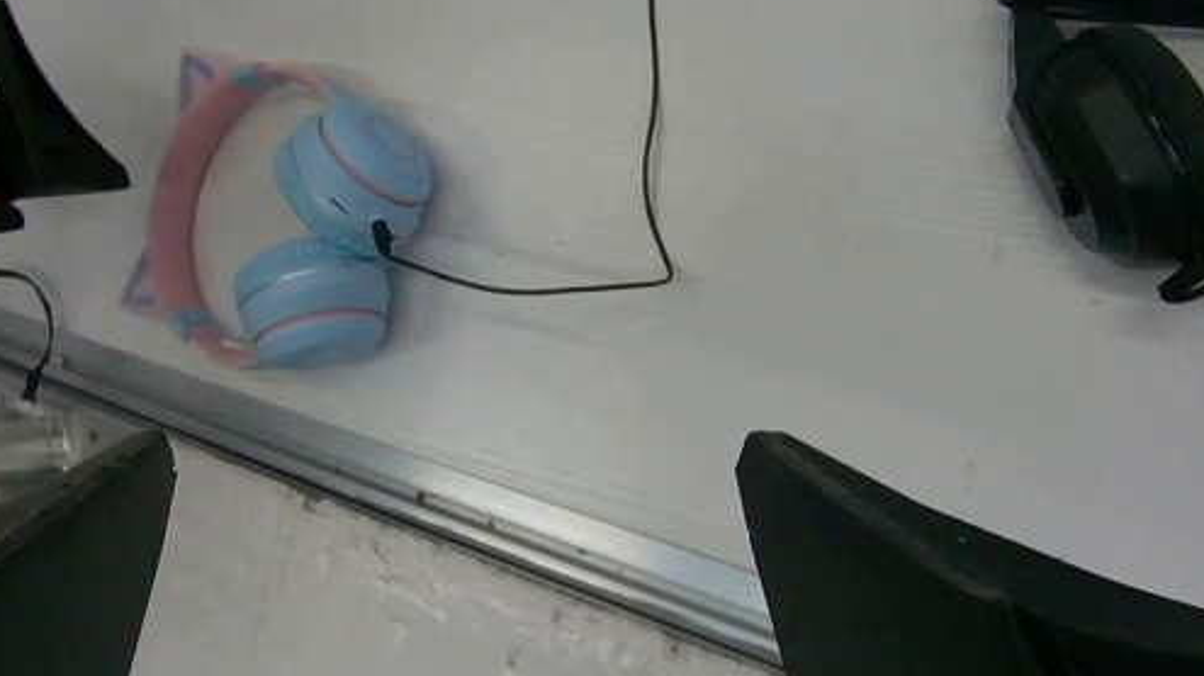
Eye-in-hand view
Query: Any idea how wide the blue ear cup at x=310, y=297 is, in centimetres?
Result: Best guess: 7.8 cm.
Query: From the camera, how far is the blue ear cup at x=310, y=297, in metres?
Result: The depth is 0.483 m.
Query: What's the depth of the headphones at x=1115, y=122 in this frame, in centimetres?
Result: Roughly 32.0 cm.
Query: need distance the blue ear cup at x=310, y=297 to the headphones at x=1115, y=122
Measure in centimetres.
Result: 34.5 cm
